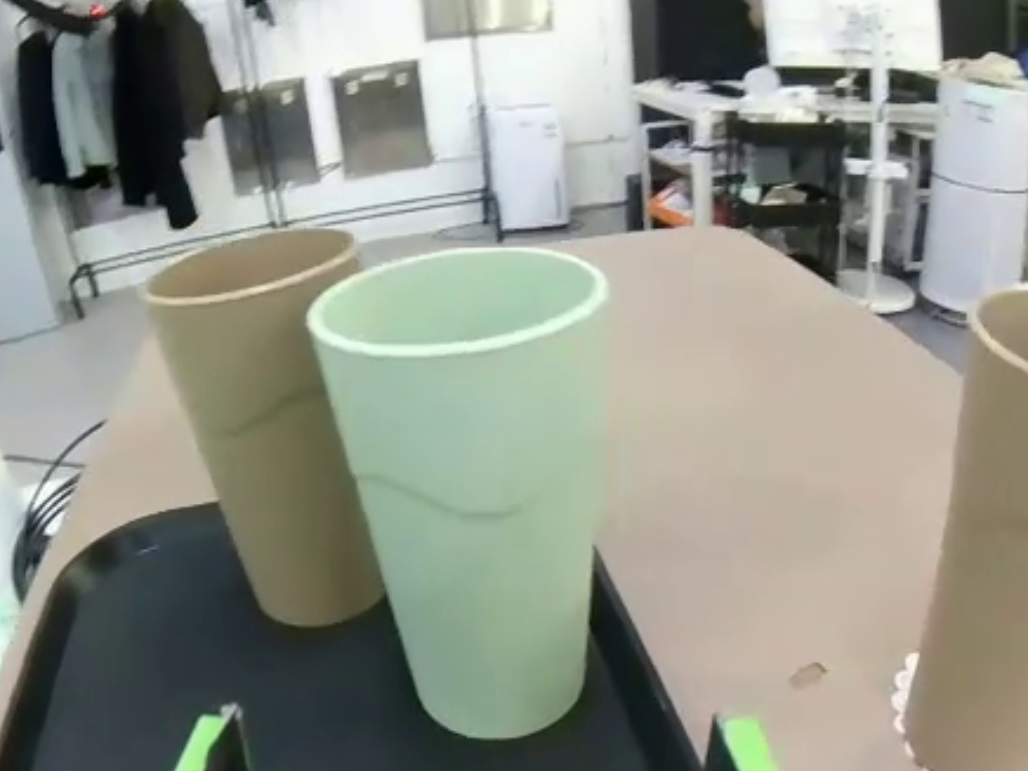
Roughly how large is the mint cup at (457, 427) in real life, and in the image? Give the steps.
True size: about 17.0 cm
Opposite edges: (457, 253), (457, 732)
Apparent size = 732 - 253 = 479 px
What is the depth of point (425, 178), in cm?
396.9
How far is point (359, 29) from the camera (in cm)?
353.5
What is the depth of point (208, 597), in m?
0.398
